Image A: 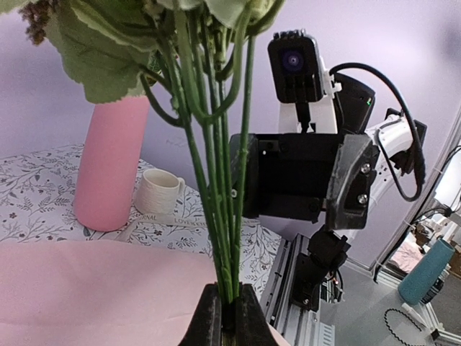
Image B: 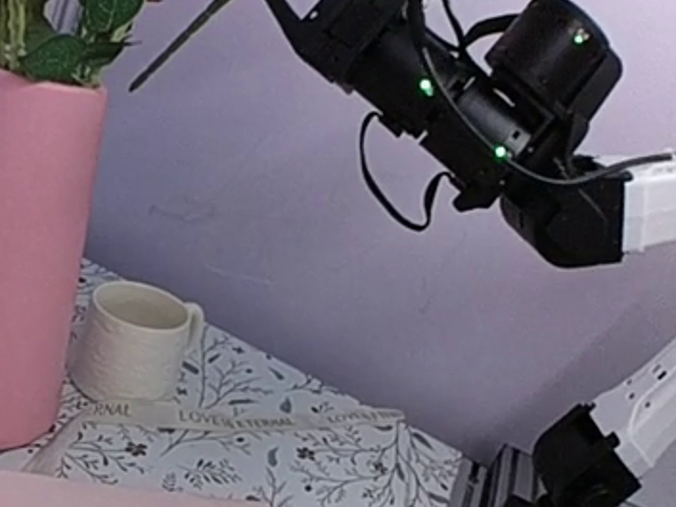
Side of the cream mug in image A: left.
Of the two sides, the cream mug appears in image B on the left.
